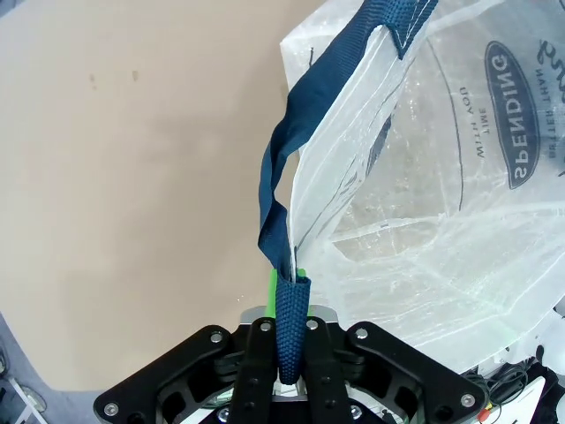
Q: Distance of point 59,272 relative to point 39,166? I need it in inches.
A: I get 5.7 inches.
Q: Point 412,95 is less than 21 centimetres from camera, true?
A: No
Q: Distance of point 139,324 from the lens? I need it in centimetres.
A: Depth: 39.0 centimetres.
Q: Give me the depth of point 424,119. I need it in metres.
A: Maybe 0.338 metres.
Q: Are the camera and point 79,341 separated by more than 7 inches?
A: Yes
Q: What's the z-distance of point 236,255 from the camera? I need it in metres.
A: Looks like 0.379 metres.
